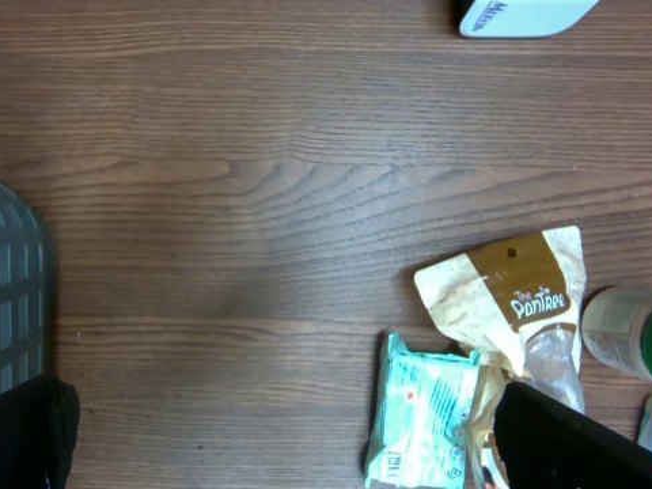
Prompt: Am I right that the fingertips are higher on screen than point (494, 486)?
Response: Yes.

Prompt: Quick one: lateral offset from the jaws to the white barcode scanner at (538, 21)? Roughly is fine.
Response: 0.19 meters right or so.

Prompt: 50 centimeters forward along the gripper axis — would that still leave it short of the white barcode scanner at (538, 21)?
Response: no

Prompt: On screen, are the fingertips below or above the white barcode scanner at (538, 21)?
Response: In the photo, the fingertips are below the white barcode scanner at (538, 21).

